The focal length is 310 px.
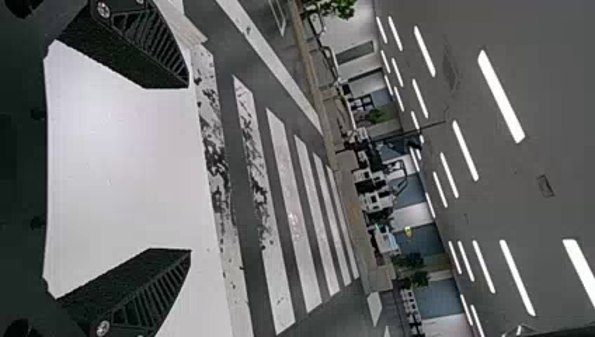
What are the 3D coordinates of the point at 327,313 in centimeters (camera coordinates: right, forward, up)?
(28.9, 346.5, -167.5)

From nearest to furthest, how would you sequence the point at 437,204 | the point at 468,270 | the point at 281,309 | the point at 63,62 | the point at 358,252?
the point at 63,62 < the point at 281,309 < the point at 358,252 < the point at 468,270 < the point at 437,204

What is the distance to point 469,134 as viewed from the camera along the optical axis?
5.57 metres

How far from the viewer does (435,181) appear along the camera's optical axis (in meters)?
10.58

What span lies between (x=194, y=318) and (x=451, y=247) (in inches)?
503.26

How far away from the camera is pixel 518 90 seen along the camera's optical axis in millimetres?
3367

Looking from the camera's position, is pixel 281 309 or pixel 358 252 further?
pixel 358 252

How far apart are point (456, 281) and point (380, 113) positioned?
26.647 ft

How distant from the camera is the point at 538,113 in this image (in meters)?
3.12

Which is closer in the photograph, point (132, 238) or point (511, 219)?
point (132, 238)

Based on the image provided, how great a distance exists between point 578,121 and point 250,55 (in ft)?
10.74

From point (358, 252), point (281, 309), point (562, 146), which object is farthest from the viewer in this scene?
point (358, 252)

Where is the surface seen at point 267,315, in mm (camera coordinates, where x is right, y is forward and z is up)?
(-250, 2166, -1057)

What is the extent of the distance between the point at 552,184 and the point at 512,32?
167.3 centimetres

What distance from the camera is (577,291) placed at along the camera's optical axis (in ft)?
11.25

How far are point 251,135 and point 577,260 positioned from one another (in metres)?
3.62

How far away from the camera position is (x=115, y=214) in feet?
1.21

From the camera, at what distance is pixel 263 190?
275.7 cm

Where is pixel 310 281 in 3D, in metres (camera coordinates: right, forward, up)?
(0.090, 3.239, -1.218)

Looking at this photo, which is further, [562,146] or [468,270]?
[468,270]

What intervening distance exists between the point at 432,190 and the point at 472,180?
5922mm

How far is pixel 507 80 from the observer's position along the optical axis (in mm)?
3567

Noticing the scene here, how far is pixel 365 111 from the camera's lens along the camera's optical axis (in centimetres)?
1463.2
